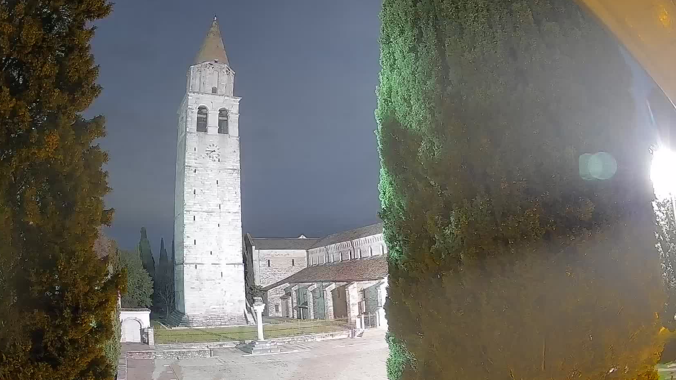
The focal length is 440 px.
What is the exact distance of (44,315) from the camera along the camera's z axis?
3245 millimetres

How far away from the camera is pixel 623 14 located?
135 inches

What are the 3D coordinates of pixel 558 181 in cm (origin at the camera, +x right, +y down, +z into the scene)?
(181, -7, 368)

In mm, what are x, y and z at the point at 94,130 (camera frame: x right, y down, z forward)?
(-1968, -477, 3557)

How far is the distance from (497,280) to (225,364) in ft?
45.1

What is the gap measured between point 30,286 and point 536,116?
420 centimetres

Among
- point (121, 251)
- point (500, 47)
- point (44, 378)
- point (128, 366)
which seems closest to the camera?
point (44, 378)

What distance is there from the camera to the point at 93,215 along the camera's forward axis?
3.42 m

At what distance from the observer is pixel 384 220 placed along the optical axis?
4.68 m

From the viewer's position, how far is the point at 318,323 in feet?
86.4

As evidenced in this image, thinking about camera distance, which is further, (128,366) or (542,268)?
(128,366)

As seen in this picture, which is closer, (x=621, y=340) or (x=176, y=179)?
(x=621, y=340)

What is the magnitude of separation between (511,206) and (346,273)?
90.4 ft

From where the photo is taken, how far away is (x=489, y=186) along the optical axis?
378 centimetres

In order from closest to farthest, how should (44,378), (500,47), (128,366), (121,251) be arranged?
(44,378) → (500,47) → (128,366) → (121,251)

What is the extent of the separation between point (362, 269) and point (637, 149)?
26.1 metres

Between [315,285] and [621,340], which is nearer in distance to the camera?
[621,340]

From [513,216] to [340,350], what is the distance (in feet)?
50.4

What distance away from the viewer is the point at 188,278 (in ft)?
94.6

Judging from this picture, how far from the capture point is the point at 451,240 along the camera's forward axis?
3.84m

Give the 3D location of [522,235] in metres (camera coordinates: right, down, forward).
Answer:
(1.49, 0.37, 3.60)

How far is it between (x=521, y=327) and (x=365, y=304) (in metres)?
22.9

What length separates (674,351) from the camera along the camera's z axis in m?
11.0
